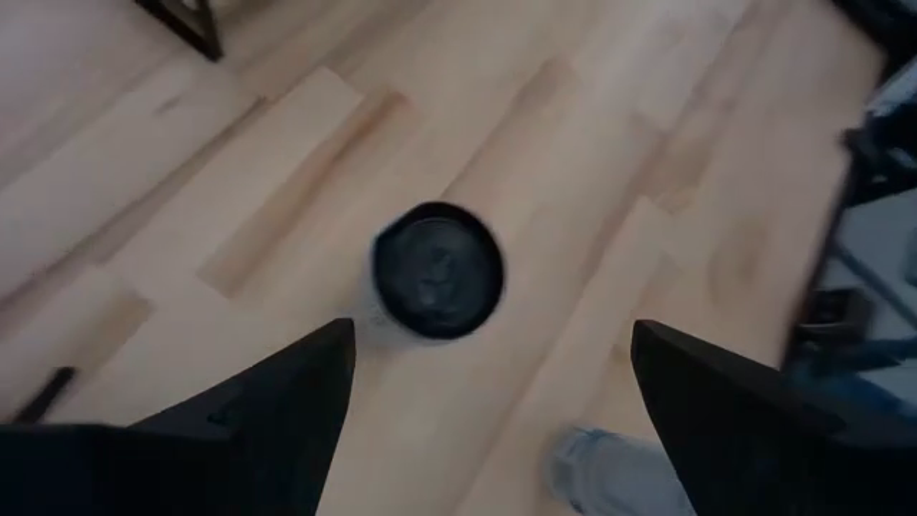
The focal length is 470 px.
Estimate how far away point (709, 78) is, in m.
0.487
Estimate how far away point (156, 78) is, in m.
0.313
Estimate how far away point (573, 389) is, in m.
0.361
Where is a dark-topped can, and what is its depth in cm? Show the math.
Location: (436, 270)
Edges: (398, 219), (478, 325)
Span in pixels = √((478 - 398)² + (325 - 219)²) = 133 px
Real span ≈ 5.2 cm
Depth = focal length × real span / span in pixels = 470 × 5.2 / 133 = 18.4 cm
